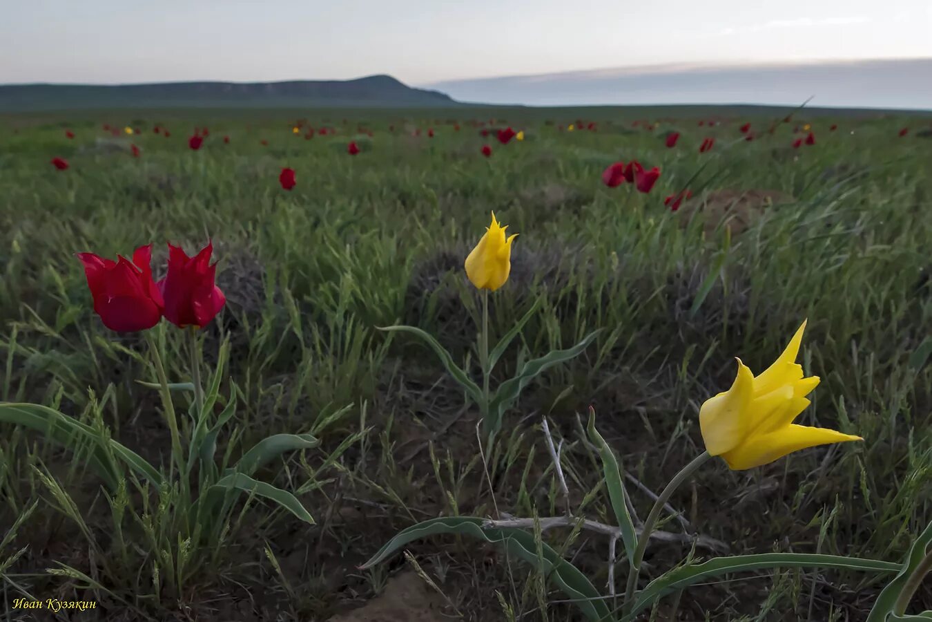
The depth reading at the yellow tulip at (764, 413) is 12.3 inches.
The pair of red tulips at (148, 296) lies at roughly 16.8 inches from the camera.
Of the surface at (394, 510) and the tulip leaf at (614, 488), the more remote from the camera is the surface at (394, 510).
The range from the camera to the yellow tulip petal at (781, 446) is 12.3 inches.
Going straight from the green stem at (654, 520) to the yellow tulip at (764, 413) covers 3.2 inches.
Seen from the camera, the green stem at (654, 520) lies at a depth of 13.7 inches.
